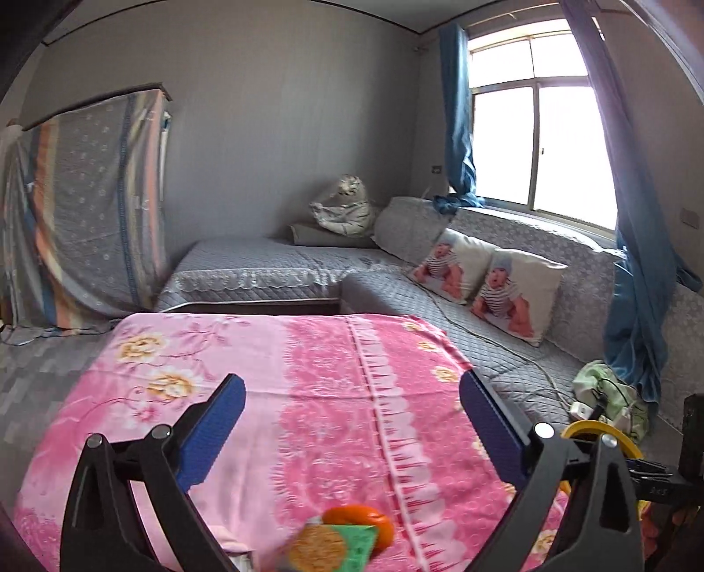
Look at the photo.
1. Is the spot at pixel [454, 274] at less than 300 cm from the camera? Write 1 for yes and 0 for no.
1
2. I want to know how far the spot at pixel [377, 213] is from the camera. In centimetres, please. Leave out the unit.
229.5
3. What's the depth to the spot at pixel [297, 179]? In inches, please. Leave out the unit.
83.3
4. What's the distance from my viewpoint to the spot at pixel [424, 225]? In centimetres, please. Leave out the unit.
181.5
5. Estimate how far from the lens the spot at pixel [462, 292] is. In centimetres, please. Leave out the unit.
124.4
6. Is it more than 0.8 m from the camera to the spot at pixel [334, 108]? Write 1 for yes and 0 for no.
1
